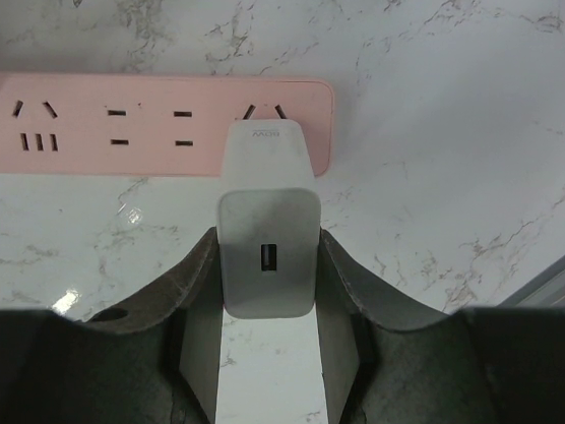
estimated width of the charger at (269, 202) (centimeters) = 3.2
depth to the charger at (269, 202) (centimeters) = 12.2
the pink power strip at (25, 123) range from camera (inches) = 6.6
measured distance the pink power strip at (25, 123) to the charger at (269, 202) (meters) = 0.119
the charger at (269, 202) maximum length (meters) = 0.077
